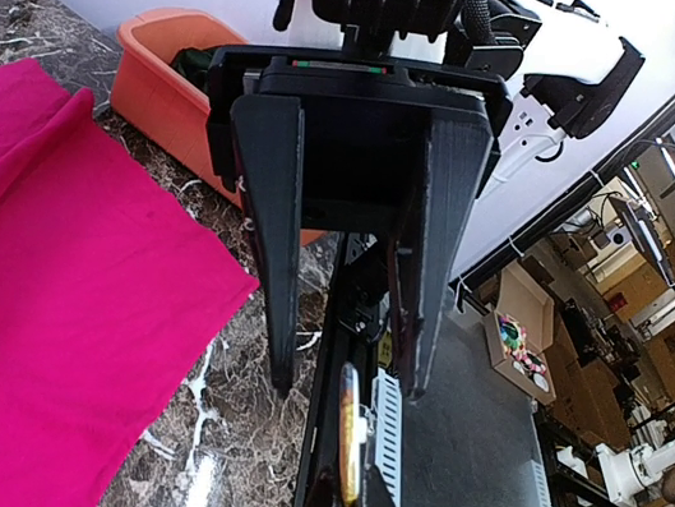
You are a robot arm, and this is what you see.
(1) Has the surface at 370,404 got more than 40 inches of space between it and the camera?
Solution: no
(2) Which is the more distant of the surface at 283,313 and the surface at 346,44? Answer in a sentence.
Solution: The surface at 346,44 is farther.
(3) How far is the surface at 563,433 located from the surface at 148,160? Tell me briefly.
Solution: roughly 34 inches
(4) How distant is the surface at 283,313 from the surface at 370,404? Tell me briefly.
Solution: 16 inches or so.
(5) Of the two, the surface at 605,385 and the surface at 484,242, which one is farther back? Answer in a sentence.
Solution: My answer is the surface at 605,385.
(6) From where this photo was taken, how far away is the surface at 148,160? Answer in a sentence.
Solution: That's 18 inches.
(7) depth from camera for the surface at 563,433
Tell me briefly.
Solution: Close to 29 inches.
